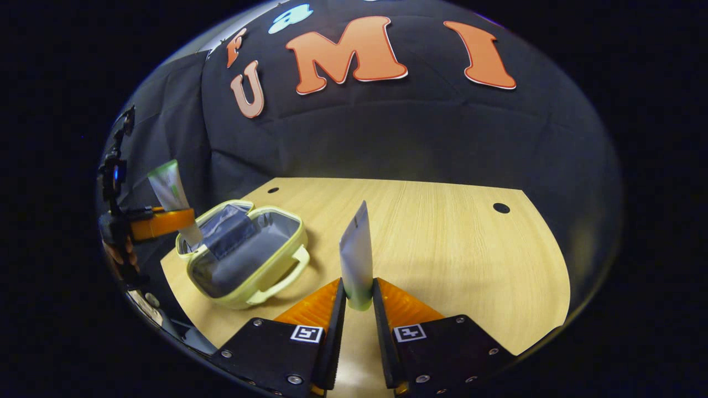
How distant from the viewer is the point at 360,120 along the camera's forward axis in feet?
1.547

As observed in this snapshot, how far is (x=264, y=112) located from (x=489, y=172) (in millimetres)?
841

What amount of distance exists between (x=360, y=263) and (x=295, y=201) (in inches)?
20.20

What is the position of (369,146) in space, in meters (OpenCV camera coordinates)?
(0.040, -0.203, 0.528)

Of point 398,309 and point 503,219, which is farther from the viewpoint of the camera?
point 503,219

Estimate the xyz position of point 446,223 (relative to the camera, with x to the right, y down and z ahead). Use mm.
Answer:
(206, 51, 371)

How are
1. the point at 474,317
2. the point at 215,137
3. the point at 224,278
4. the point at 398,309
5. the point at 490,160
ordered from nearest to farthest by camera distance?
the point at 398,309, the point at 474,317, the point at 224,278, the point at 490,160, the point at 215,137

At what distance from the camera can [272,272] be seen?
258 mm

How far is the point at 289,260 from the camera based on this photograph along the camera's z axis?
0.296 m

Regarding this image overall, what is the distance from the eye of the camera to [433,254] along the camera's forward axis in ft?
1.005

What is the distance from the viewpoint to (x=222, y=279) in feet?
0.917

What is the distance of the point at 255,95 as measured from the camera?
49.8 cm

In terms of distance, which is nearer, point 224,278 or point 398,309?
point 398,309

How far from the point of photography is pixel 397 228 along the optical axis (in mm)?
388

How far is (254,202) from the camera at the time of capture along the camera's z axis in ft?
2.063

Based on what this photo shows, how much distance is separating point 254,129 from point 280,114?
19.6 cm

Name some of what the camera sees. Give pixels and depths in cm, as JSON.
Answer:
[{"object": "small tube", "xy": [357, 249], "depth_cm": 11.2}]

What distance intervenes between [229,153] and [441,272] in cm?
108.1
